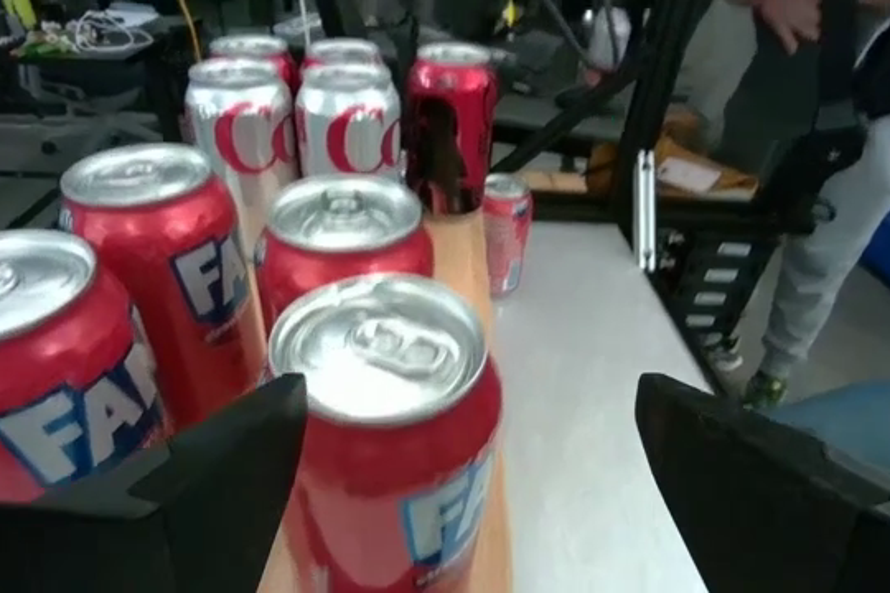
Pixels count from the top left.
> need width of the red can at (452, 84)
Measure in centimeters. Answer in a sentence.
I'd estimate 6.1 cm.
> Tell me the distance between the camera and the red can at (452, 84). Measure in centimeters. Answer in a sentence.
The camera is 36.6 cm from the red can at (452, 84).
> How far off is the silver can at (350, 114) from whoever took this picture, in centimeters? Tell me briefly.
Depth: 31.1 cm.
